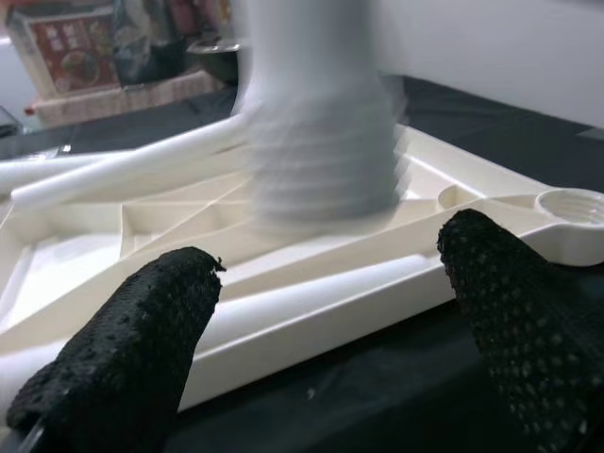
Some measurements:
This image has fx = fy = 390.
Which one is more distant from the lens: pixel <208, 273> or pixel <590, 336>?
(1) pixel <208, 273>
(2) pixel <590, 336>
1
What distance separates pixel <588, 252> from the camera?
(1) 0.23 m
(2) 0.11 m
(3) 0.51 m
1
I want to know how far pixel <196, 226> is from the camera.
(1) 0.05 m
(2) 0.10 m
(3) 0.31 m
(4) 0.17 m
3
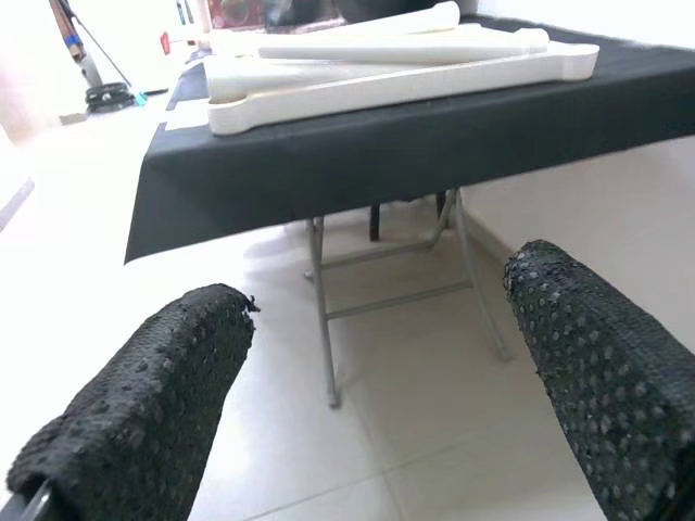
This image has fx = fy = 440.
Which one is more distant from the lens: pixel <174, 470> or pixel <342, 88>?
(1) pixel <174, 470>
(2) pixel <342, 88>
2
What distance separates pixel <525, 81> from the camera?
(1) 0.57 m
(2) 0.13 m
(3) 0.27 m
1
I want to know how far pixel <633, 359> is from the camera.
(1) 0.13 m
(2) 0.06 m
2
